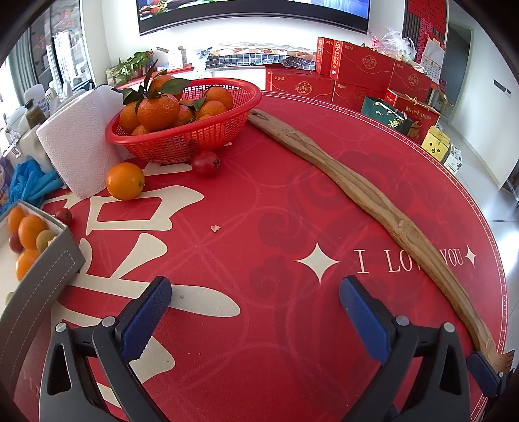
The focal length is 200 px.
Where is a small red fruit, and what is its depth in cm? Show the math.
Position in the image: (205, 163)
Edge pixels: (200, 174), (210, 150)
Size in the image = sqrt((210 - 200)^2 + (174 - 150)^2) = 26 px
True size ≈ 2.2 cm
Distance from the camera = focal length * true size / size in the image = 200 * 2.2 / 26 = 16.9 cm
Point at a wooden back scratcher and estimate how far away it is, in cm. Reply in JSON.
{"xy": [373, 208], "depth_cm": 14.0}
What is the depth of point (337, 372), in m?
0.081
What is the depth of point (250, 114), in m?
0.228
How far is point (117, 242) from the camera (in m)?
0.130
